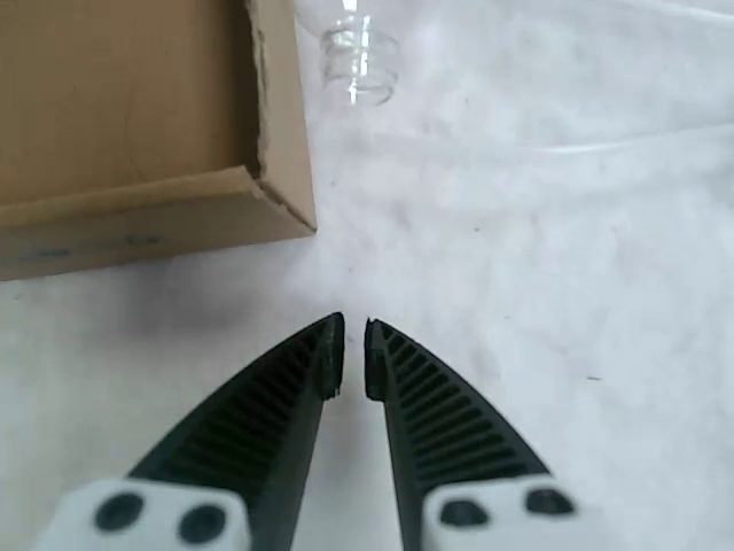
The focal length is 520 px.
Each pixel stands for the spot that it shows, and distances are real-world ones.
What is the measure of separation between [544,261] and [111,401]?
149 mm

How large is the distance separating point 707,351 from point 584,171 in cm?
6.3

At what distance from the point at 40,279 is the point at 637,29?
0.209 meters

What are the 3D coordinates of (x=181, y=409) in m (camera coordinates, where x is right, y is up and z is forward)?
(-0.059, -0.046, 0.172)

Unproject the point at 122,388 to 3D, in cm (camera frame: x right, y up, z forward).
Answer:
(-8.0, -4.0, 17.6)

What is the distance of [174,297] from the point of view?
0.579ft

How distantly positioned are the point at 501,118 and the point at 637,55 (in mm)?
42

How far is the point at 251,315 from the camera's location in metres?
0.173

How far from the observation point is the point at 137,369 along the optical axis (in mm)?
177

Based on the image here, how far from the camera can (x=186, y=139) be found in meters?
0.164

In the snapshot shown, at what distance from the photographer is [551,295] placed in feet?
0.527

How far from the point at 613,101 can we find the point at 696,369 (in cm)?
8.2

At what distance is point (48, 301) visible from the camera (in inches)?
7.07

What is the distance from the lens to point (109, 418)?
174 millimetres

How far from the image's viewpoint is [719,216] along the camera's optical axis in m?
0.154

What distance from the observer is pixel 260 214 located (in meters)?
0.126

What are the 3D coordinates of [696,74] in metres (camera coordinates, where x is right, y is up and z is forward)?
(0.100, 0.058, 0.155)

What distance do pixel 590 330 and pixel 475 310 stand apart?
0.034 metres
